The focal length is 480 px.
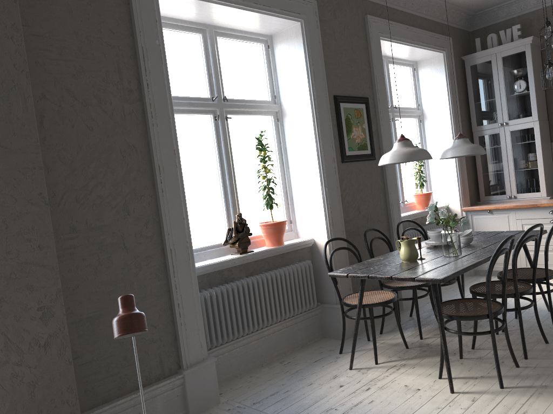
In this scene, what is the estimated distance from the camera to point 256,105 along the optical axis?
415 centimetres

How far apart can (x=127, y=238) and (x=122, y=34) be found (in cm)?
126

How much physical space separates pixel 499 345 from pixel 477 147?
1.55 m

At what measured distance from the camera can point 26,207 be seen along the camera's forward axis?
7.63 feet

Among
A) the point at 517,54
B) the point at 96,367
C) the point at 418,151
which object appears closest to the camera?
the point at 96,367

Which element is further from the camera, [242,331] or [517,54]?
[517,54]

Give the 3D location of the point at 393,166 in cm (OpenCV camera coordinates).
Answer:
(99, -41, 489)

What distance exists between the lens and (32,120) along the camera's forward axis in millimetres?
2367

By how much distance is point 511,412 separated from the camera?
2.64 metres

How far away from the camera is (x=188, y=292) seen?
123 inches

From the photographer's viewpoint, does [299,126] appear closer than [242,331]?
No

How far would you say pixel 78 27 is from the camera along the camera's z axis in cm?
275

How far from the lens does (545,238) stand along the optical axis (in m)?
5.28

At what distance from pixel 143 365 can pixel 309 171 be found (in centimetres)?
210

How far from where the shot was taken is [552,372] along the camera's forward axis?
10.0ft

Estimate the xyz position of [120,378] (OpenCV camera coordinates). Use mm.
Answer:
(-1037, 1008, 2803)

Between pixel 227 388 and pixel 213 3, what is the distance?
109 inches

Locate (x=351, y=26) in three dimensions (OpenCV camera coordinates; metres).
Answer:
(0.52, -1.73, 4.57)

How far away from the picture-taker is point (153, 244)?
3.00 metres

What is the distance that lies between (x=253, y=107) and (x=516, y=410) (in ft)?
9.67

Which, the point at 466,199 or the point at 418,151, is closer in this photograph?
the point at 418,151

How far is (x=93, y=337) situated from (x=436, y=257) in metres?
2.36

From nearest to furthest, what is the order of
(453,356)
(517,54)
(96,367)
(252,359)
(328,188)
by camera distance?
1. (96,367)
2. (453,356)
3. (252,359)
4. (328,188)
5. (517,54)
